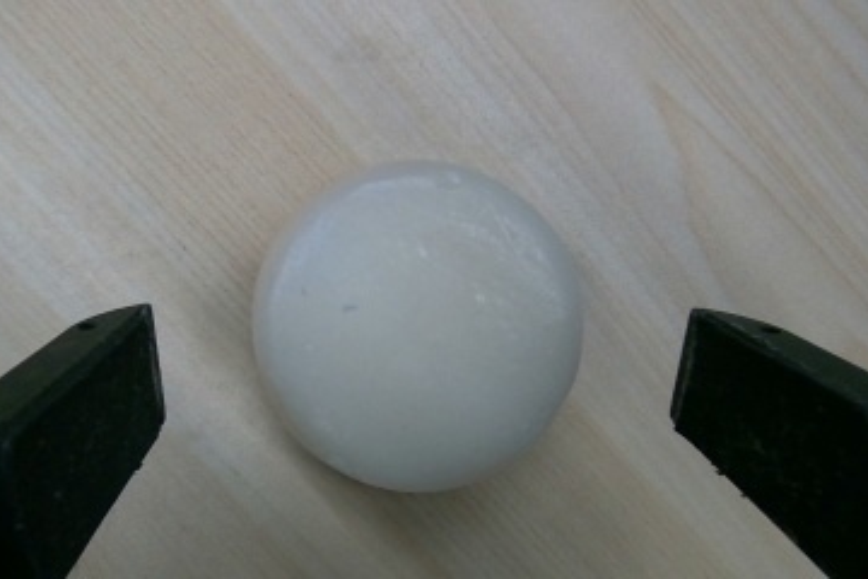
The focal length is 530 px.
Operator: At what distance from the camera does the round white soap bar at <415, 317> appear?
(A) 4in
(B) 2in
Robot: A
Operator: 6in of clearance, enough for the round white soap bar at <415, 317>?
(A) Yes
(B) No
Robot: A
